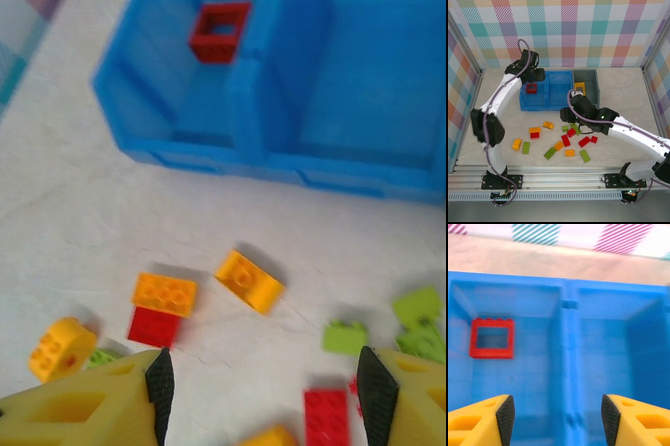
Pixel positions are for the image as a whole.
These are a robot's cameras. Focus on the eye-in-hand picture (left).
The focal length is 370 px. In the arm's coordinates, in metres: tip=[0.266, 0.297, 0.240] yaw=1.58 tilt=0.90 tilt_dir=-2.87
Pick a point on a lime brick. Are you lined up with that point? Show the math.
Lime brick: at (346, 337)
Going straight down, the gripper lands at: (355, 376)
Gap right in the picture: about 0.000 m
Gap up in the picture: about 0.028 m
Picture right, in the arm's axes = (cos(yaw), sin(yaw)) = (cos(1.58), sin(1.58)) = (-0.009, 1.000)
Picture up, in the arm's axes = (-sin(yaw), cos(yaw)) = (-1.000, -0.009)
Move = gap right * picture right + gap up * picture up = 0.000 * (-0.009, 1.000) + 0.028 * (-1.000, -0.009) = (-0.028, 0.000) m
New position = tip + move = (0.266, 0.297) + (-0.028, 0.000) = (0.238, 0.297) m
Length of the move = sqrt((-0.028)^2 + 0.000^2) = 0.028 m
Lined up (within 0.02 m)? 0.028 >= 0.02, so no
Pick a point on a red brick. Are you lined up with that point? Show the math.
Red brick: at (327, 419)
Going straight down, the gripper lands at: (355, 376)
Gap right in the picture: about -0.021 m
Gap up in the picture: about -0.028 m
Picture right, in the arm's axes = (cos(yaw), sin(yaw)) = (cos(1.58), sin(1.58)) = (-0.009, 1.000)
Picture up, in the arm's axes = (-sin(yaw), cos(yaw)) = (-1.000, -0.009)
Move = gap right * picture right + gap up * picture up = -0.021 * (-0.009, 1.000) + (-0.028) * (-1.000, -0.009) = (0.028, -0.021) m
New position = tip + move = (0.266, 0.297) + (0.028, -0.021) = (0.294, 0.276) m
Length of the move = sqrt(0.028^2 + (-0.021)^2) = 0.035 m
Lined up (within 0.02 m)? 0.035 >= 0.02, so no
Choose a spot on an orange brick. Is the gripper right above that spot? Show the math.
Orange brick: at (249, 280)
Going straight down, the gripper lands at: (355, 376)
Gap right in the picture: about -0.078 m
Gap up in the picture: about 0.079 m
Picture right, in the arm's axes = (cos(yaw), sin(yaw)) = (cos(1.58), sin(1.58)) = (-0.009, 1.000)
Picture up, in the arm's axes = (-sin(yaw), cos(yaw)) = (-1.000, -0.009)
Move = gap right * picture right + gap up * picture up = -0.078 * (-0.009, 1.000) + 0.079 * (-1.000, -0.009) = (-0.078, -0.079) m
New position = tip + move = (0.266, 0.297) + (-0.078, -0.079) = (0.188, 0.218) m
Length of the move = sqrt((-0.078)^2 + (-0.079)^2) = 0.111 m
Lined up (within 0.02 m)? 0.111 >= 0.02, so no
